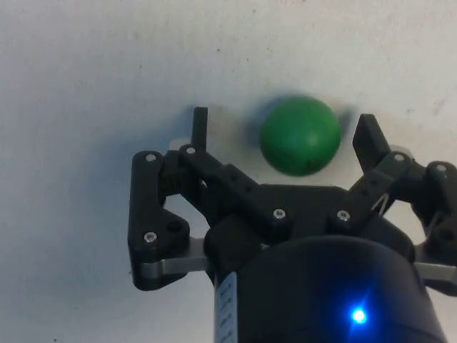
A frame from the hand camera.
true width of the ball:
4.0 centimetres
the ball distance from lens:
21.7 centimetres
